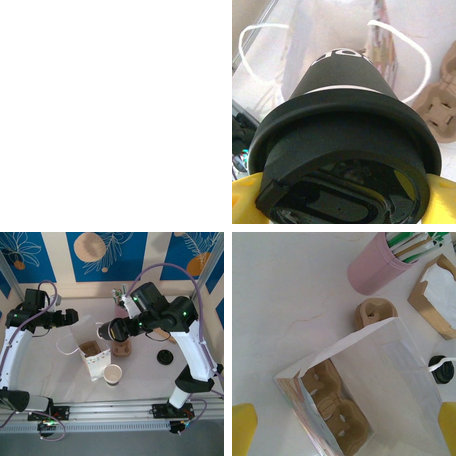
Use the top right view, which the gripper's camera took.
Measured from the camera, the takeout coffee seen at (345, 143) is 0.068 meters away.
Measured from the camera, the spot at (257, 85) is 0.616 meters away.
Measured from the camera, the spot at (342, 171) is 0.078 meters away.
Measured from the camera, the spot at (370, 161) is 0.075 meters away.
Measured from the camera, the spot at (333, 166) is 0.077 meters away.
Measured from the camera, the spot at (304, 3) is 0.274 meters away.
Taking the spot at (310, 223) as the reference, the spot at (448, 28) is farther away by 0.378 meters.
